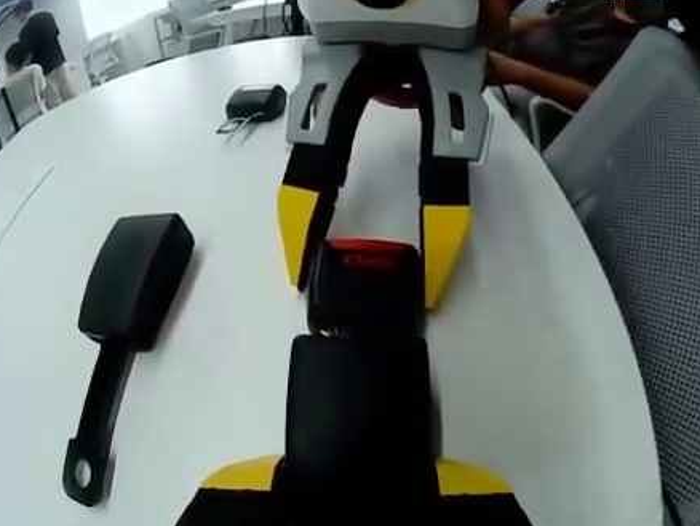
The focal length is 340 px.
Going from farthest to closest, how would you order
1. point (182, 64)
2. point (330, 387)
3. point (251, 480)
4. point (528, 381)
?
point (182, 64) > point (528, 381) > point (330, 387) > point (251, 480)

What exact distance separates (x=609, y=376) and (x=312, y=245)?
0.169 metres

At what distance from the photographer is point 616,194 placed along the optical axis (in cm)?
19.4

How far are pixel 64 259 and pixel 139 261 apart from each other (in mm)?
119

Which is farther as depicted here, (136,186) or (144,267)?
(136,186)

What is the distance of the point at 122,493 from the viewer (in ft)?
0.317

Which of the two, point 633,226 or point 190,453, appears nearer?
point 190,453

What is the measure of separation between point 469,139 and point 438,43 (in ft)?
0.172

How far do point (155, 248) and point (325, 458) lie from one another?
12.9 centimetres

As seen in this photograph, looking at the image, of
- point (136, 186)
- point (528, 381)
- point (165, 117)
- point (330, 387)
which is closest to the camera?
point (330, 387)

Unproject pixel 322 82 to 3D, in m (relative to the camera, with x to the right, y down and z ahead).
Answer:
(-0.014, -0.092, 0.153)

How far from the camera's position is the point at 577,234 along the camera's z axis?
0.195 m

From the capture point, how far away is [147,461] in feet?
0.355

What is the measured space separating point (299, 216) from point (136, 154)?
0.787ft

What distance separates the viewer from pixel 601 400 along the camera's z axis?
0.121 m

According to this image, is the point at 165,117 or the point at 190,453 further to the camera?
the point at 165,117

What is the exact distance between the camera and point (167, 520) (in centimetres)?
9.2

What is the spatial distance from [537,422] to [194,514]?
136mm

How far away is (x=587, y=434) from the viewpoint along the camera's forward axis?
0.112 metres

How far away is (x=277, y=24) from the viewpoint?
2.136m

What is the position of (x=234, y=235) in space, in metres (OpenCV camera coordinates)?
(-0.069, -0.017, 0.192)

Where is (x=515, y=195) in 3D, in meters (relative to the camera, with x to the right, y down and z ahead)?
(0.117, -0.050, 0.217)

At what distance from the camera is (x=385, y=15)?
12.1 cm
